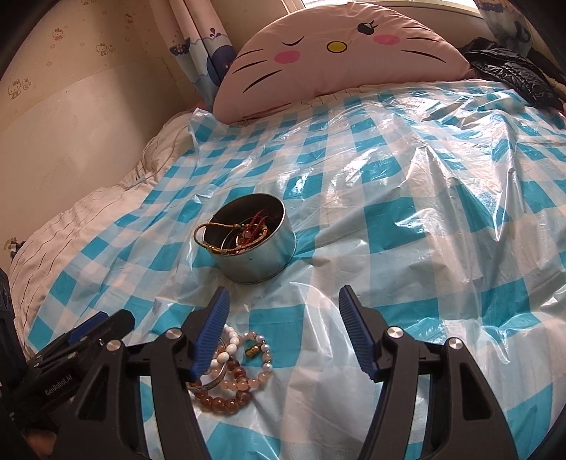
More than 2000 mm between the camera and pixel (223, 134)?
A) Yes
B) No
B
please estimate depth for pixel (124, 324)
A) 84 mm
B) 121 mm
B
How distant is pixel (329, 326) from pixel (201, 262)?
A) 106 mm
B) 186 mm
B
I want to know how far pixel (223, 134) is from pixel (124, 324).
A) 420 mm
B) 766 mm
B
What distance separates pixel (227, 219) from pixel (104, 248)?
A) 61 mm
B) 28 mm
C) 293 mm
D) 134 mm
C
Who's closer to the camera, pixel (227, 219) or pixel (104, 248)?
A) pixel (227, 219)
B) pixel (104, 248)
A
